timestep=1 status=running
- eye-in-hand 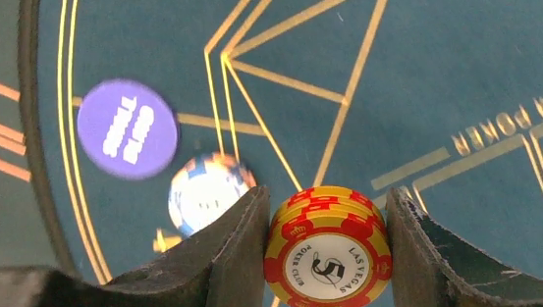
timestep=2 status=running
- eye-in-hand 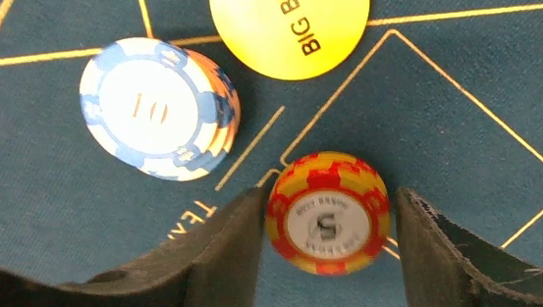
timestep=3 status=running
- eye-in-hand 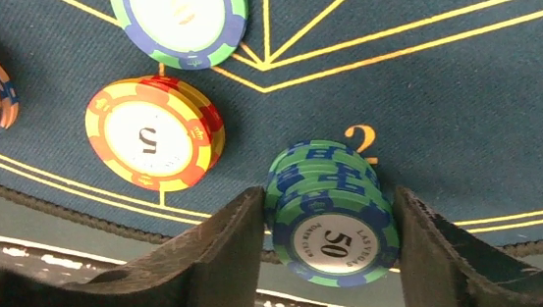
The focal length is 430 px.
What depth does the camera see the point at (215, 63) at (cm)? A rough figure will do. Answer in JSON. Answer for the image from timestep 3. {"estimate_cm": 13}
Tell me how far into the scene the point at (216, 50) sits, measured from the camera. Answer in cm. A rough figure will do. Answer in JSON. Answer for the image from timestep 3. {"estimate_cm": 13}
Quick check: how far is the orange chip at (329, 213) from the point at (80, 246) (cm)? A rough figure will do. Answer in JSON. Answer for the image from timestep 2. {"estimate_cm": 10}
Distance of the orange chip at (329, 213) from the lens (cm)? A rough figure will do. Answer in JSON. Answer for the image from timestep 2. {"estimate_cm": 14}
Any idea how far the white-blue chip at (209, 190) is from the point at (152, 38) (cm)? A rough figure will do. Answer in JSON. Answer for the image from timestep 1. {"estimate_cm": 7}
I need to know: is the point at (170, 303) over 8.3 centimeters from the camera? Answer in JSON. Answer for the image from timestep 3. {"estimate": false}
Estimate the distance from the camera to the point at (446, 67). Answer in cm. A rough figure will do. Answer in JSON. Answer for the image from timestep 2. {"estimate_cm": 13}
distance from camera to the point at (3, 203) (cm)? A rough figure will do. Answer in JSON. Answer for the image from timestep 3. {"estimate_cm": 21}
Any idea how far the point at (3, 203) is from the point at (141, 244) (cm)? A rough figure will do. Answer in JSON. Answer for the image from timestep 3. {"estimate_cm": 6}
